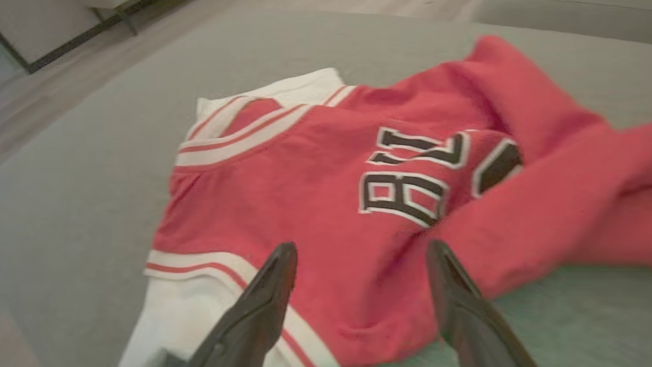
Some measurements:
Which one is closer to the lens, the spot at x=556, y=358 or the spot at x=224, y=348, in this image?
The spot at x=224, y=348.

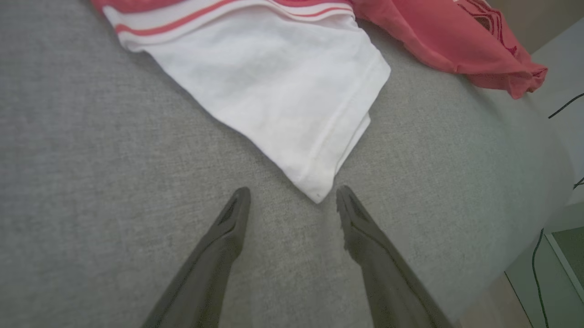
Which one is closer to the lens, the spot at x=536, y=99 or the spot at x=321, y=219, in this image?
The spot at x=321, y=219.

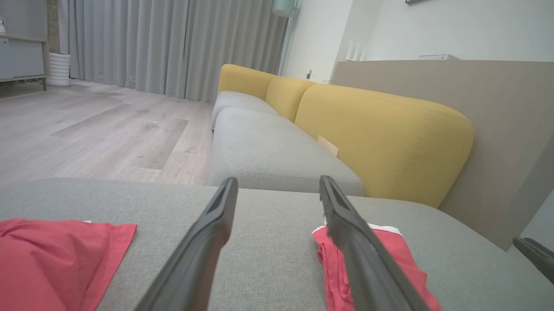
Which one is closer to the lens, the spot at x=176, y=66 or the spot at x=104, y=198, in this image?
The spot at x=104, y=198.

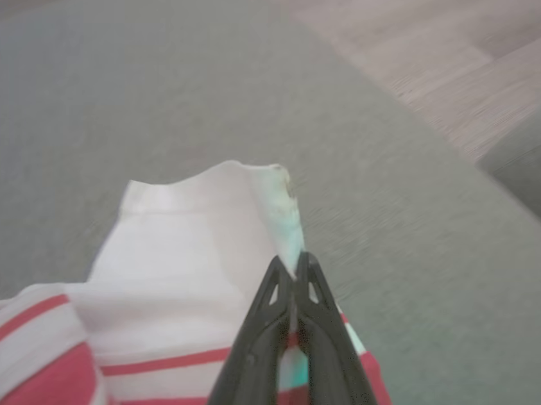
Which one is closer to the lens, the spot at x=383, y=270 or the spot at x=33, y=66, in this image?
The spot at x=383, y=270.

